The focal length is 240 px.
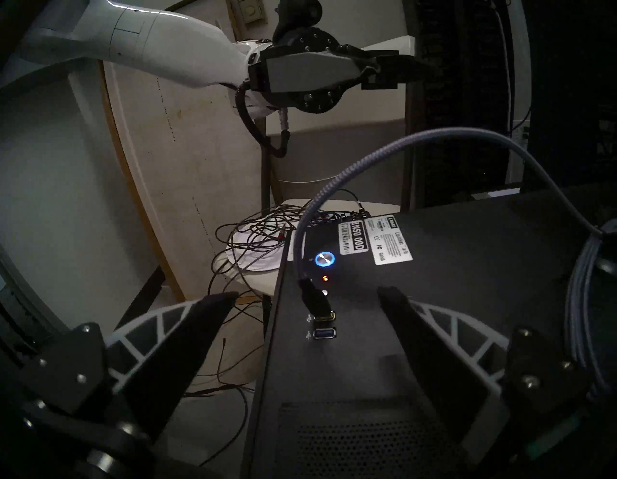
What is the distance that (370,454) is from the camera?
9.2 centimetres

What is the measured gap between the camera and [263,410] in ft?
0.396

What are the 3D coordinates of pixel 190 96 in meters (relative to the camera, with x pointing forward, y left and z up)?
(0.786, 0.416, 0.498)

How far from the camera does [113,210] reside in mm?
1059

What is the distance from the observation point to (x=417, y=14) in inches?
23.77

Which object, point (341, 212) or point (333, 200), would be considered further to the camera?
point (333, 200)

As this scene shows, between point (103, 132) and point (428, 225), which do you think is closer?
point (428, 225)

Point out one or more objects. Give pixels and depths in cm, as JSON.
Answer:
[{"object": "blue round light", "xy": [325, 259], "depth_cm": 21.1}]

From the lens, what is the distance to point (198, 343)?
0.084 metres

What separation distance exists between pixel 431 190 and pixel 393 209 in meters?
0.413

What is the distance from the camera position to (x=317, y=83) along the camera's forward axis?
0.499ft

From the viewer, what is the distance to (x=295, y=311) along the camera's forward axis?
0.173 m

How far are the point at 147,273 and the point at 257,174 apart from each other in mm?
905

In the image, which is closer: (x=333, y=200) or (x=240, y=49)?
(x=240, y=49)

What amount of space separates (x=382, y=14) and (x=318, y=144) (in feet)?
1.779

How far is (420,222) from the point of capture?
8.68 inches

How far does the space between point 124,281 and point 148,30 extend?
1.234 metres

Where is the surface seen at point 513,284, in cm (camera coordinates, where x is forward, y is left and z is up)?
(14.2, -14.6, -3.5)
